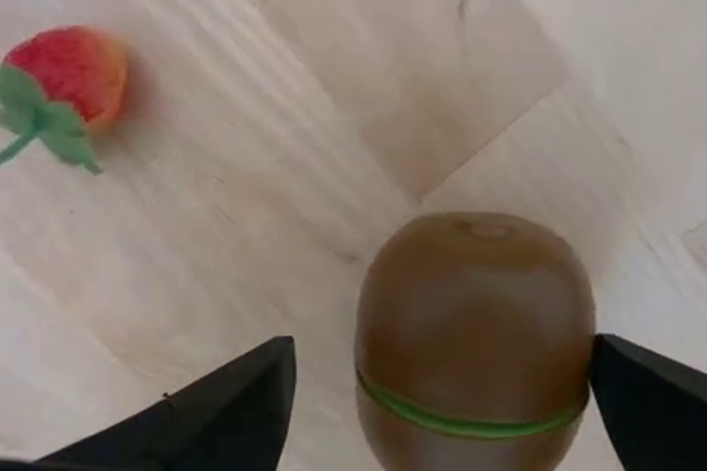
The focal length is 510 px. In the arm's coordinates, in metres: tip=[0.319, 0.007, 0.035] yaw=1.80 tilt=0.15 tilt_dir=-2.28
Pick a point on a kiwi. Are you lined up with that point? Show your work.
Kiwi: pixel (473, 373)
Spot straight below the gripper: (445, 357)
Error right in the picture ≈ 0.006 m
Error up in the picture ≈ -0.001 m
Picture right, in the arm's axes = (cos(yaw), sin(yaw)) = (cos(1.80), sin(1.80)) = (-0.227, 0.974)
Picture up, in the arm's axes = (-sin(yaw), cos(yaw)) = (-0.974, -0.227)
Move = error right * picture right + error up * picture up = 0.006 * (-0.227, 0.974) + (-0.001) * (-0.974, -0.227) = (0.000, 0.006) m
New position = tip + move = (0.319, 0.007) + (0.000, 0.006) = (0.319, 0.013) m
Distance to move = sqrt(0.000^2 + 0.006^2) = 0.006 m
Lined up (within 0.02 m)? 0.006 < 0.02, so yes
